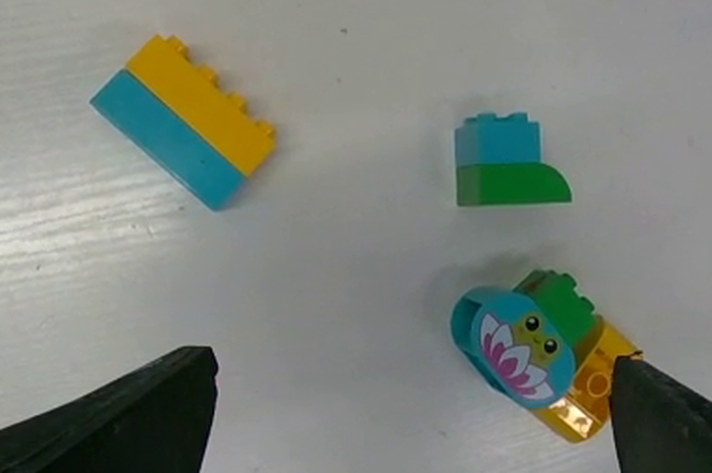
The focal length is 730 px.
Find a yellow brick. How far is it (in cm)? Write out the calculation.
Pixel: (211, 112)
Opposite edges: (144, 46), (263, 157)
Size in the image = sqrt((263 - 144)^2 + (157 - 46)^2) = 163 px
Real size: about 6.2 cm
Distance = focal length * real size / size in the image = 730 * 6.2 / 163 = 27.8 cm
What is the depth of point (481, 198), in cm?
33.8
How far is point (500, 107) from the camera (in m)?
0.369
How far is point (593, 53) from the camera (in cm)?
38.2
